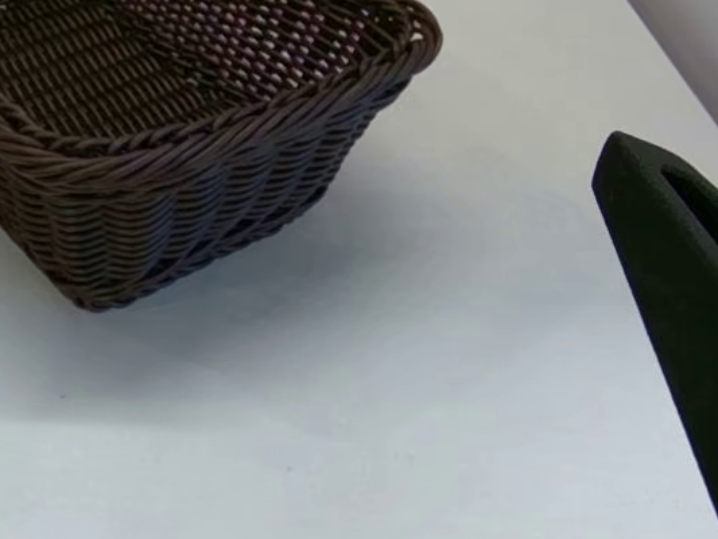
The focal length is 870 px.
In the depth comparison of the spot at pixel (590, 318) and the spot at pixel (2, 530), the closer one is the spot at pixel (2, 530).
From the viewpoint of this photo, the spot at pixel (103, 326) is 0.332m away.
Going straight from the spot at pixel (34, 332) to the spot at pixel (532, 317) covers 0.201m.
Measured from the camera, the spot at pixel (34, 332) is 0.323m away.
The distance separating the spot at pixel (298, 115) and the spot at pixel (191, 109) is roughly 0.144m.
In camera coordinates, the spot at pixel (532, 317) has a depth of 0.378m.
The estimated depth of the spot at pixel (298, 115) from the camera is 0.308m.
